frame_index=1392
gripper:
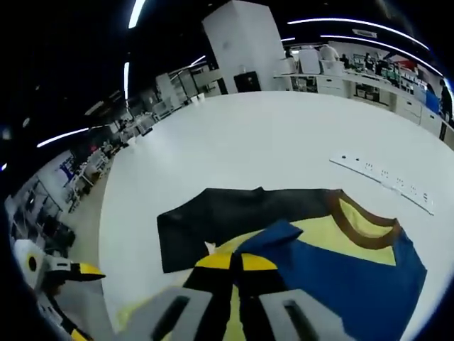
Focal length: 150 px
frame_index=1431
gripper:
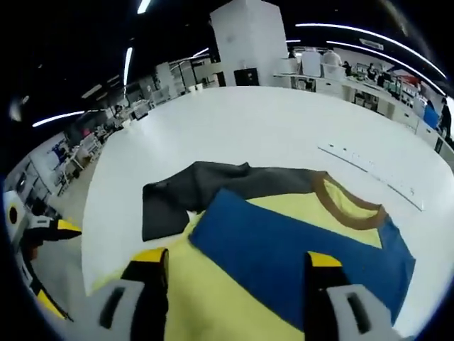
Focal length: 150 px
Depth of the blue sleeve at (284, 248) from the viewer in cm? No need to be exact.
15 centimeters

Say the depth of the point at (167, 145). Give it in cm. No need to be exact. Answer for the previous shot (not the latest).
61 centimeters

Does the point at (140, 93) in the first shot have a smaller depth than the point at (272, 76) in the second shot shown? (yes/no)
no

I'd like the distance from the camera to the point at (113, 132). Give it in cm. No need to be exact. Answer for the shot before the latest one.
382 centimeters

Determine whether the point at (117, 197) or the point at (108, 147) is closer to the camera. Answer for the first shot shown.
the point at (117, 197)

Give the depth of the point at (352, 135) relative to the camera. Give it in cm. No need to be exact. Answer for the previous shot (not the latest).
30 centimeters

